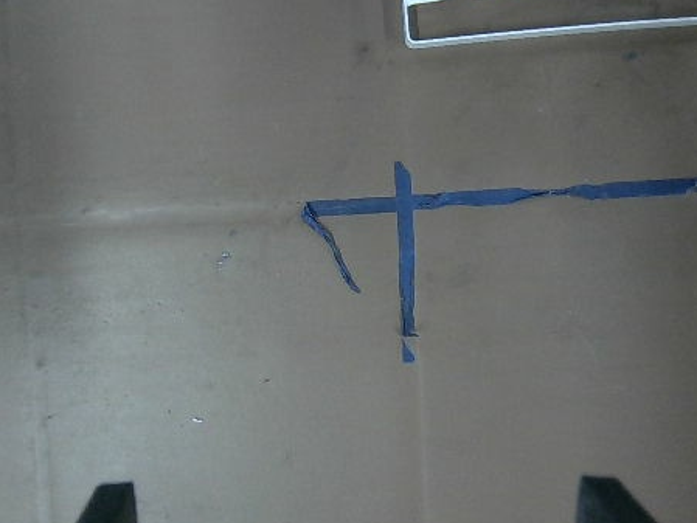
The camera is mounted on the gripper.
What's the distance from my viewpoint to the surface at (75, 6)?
About 449 millimeters
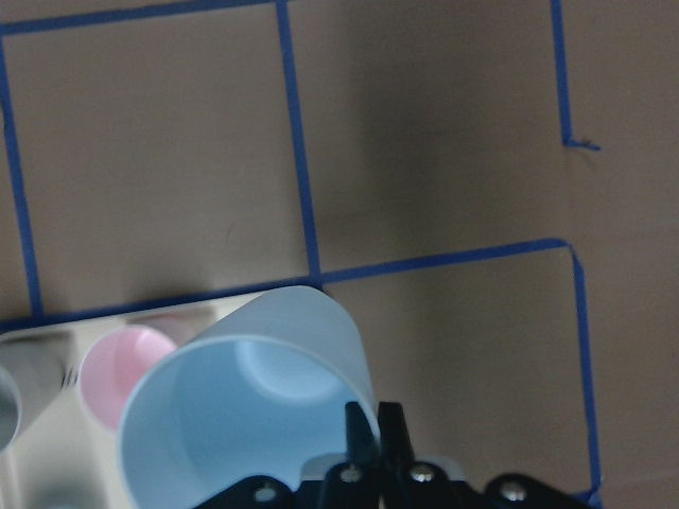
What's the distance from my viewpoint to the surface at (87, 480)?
About 421 millimeters
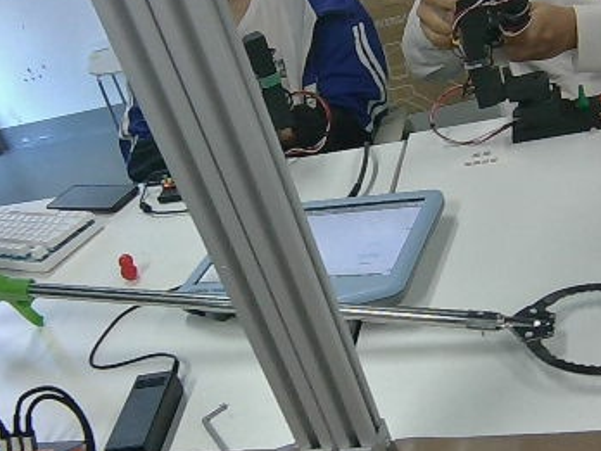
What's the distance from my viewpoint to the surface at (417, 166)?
About 1121 millimeters
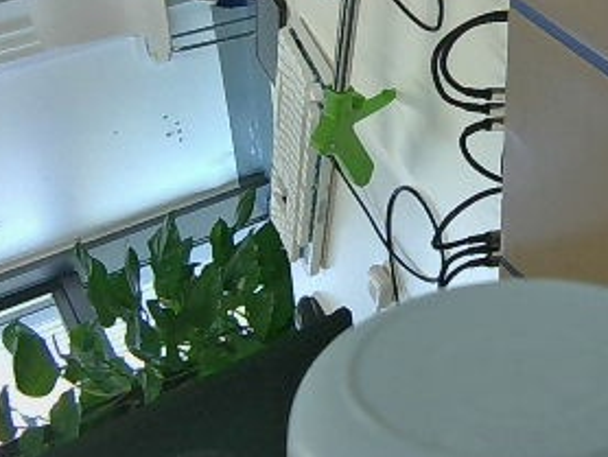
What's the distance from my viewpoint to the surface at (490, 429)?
About 107 millimeters
